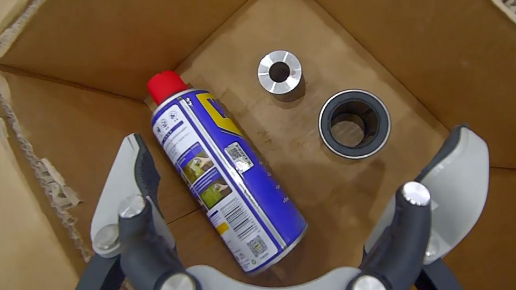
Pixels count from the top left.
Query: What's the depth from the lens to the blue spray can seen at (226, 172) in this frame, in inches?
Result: Approx. 7.9 inches
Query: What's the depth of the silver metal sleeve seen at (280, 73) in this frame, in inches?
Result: Approx. 9.0 inches
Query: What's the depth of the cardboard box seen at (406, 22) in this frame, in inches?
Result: Approx. 6.7 inches
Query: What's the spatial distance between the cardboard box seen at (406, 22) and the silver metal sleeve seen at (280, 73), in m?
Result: Approx. 0.109 metres
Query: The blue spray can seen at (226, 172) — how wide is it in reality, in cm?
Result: Approx. 6.0 centimetres
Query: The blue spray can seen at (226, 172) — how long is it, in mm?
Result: Approx. 195 millimetres
